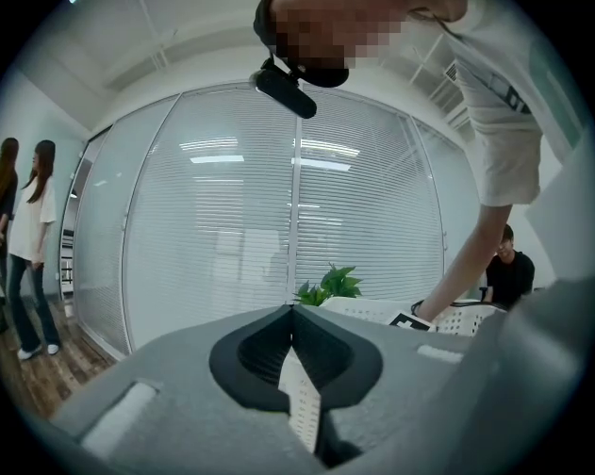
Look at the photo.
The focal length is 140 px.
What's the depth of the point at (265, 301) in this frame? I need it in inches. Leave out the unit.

25.3

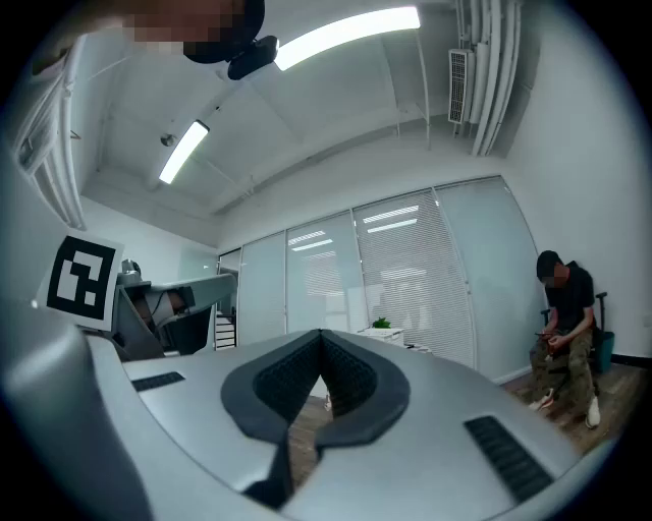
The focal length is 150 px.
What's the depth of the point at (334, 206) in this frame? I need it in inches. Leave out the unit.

86.6

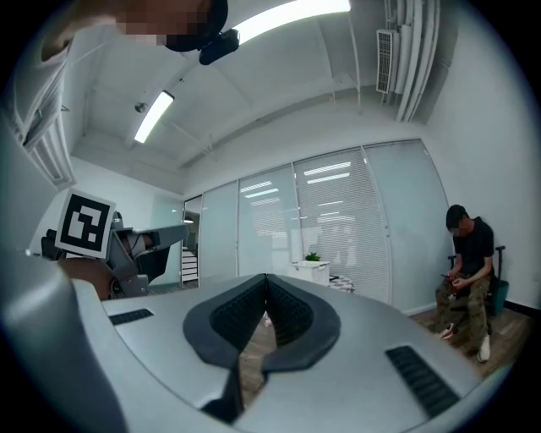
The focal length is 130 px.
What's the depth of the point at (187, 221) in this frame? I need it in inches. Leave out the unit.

127.8

